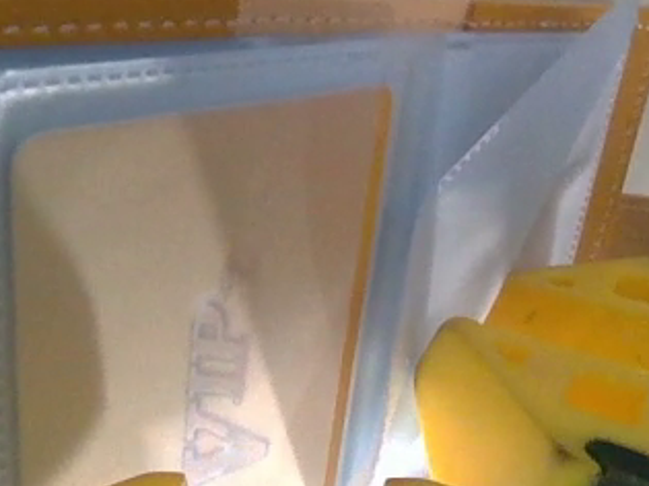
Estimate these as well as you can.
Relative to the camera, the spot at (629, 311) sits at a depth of 0.14 m.
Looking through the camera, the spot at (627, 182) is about 0.19 m away.
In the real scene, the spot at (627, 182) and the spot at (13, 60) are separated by 0.15 m, point to point.
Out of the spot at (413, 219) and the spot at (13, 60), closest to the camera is the spot at (13, 60).
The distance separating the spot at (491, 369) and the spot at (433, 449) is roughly 0.02 m.
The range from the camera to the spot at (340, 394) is 0.13 m.
